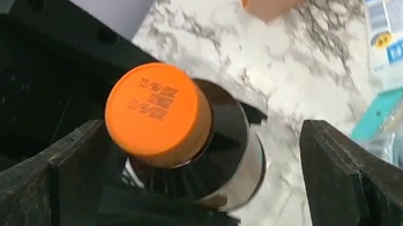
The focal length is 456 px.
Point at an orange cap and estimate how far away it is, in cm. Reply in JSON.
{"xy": [156, 112], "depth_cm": 12.5}
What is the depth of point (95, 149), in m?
0.133
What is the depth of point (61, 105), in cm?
20.5
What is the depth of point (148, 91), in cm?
12.7
